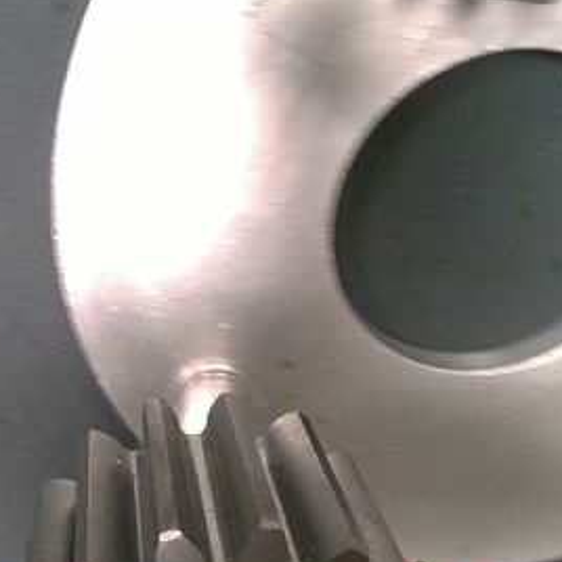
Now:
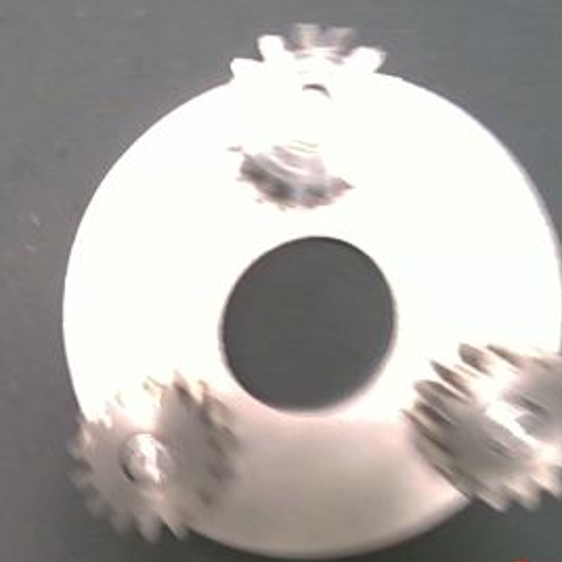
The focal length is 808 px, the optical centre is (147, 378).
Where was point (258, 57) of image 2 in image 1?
out of view
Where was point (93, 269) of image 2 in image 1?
[100, 129]
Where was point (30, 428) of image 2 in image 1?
[12, 390]
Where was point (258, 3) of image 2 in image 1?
out of view
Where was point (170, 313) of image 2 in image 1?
[243, 206]
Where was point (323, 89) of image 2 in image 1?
out of view
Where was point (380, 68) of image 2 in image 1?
out of view
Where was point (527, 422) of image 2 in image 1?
out of view
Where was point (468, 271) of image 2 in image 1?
out of view
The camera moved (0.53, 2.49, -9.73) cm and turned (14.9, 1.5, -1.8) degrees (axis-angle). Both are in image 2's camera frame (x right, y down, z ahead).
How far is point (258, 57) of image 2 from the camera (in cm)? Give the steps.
In image 1: out of view, so can't triangulate
Estimated depth ≈ 21.5 cm
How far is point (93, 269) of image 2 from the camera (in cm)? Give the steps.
In image 1: (100, 129)
Lens distortion: small
Without the rotation = (100, 129) rotated by (-14.9, -1.5, 1.8) degrees = (85, 345)
Parallax in y = 345 - 269 = 76 px
Pixels from centre = 345 - 378 = -33 px
Depth = (focal length · move down - pixels from centre · move ahead) / parallax = (808 · 2.49 - (-33) · (-9.73)) / 76 = (2011.92 - 321.09) / 76 = 1690.83 / 76 = 22.2 cm
